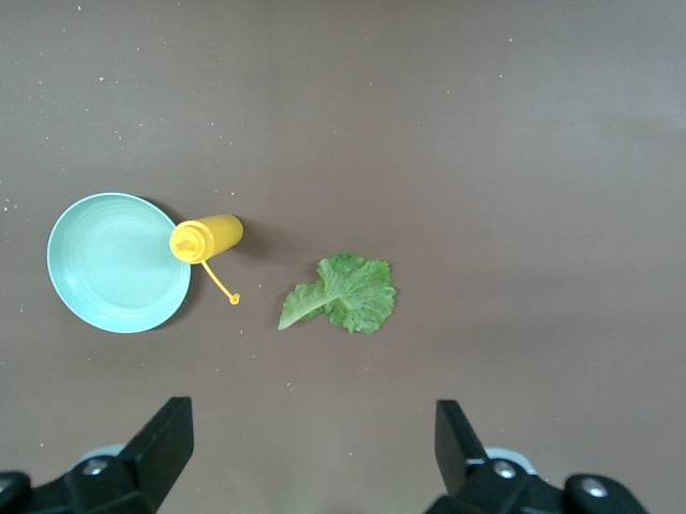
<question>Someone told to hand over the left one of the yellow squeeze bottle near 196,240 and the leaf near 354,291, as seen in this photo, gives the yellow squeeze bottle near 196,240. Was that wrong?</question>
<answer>no</answer>
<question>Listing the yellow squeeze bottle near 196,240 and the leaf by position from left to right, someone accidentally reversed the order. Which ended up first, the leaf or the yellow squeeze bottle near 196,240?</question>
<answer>the leaf</answer>
